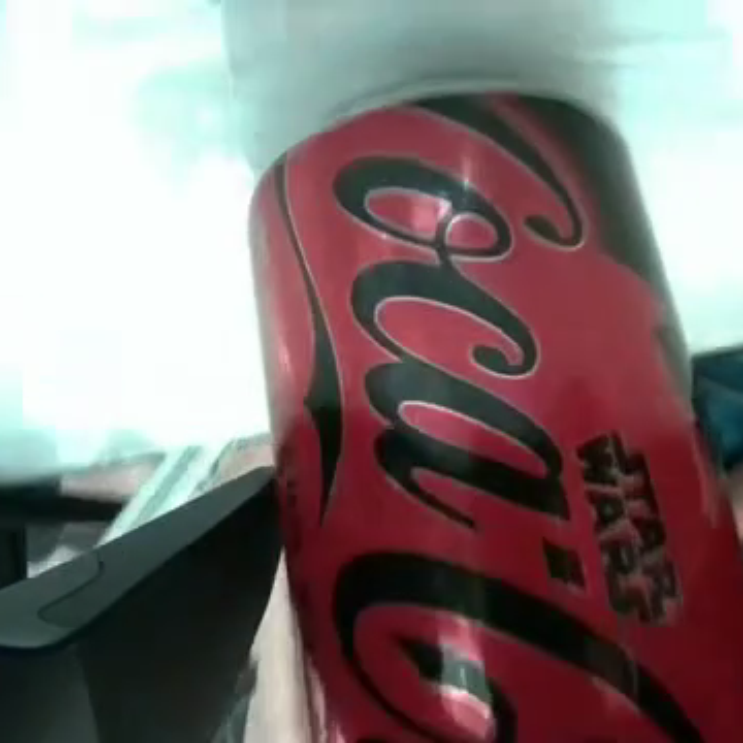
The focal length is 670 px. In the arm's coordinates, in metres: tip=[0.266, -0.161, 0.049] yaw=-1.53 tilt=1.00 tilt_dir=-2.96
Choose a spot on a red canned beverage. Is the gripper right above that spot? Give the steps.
Red canned beverage: at (519, 566)
Spot straight below the gripper: (447, 180)
Offset right in the image ≈ -0.006 m, ignoring height (the point only appears right of the landing spot because of the viewpoint)
Offset up in the image ≈ 0.035 m, ignoring height (the point only appears below the landing spot because of the viewpoint)
Image right, in the arm's axes = (cos(yaw), sin(yaw)) = (cos(-1.53), sin(-1.53)) = (0.041, -0.999)
Image up, in the arm's axes = (-sin(yaw), cos(yaw)) = (0.999, 0.041)
Move = offset right × image right + offset up × image up = -0.006 × (0.041, -0.999) + 0.035 × (0.999, 0.041) = (0.035, 0.007) m
Goal = tip + move = (0.266, -0.161) + (0.035, 0.007) = (0.301, -0.154) m
Length of the move = √(0.035² + 0.007²) = 0.036 m
Lined up (within 0.02 m)? 0.036 ≥ 0.02, so no
